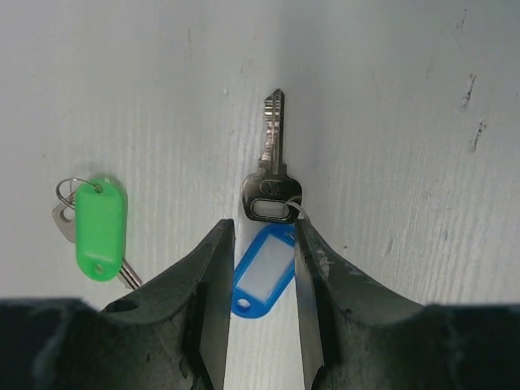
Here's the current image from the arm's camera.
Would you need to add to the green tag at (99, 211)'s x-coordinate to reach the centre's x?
yes
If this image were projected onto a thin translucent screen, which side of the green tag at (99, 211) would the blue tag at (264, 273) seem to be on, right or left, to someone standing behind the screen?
left
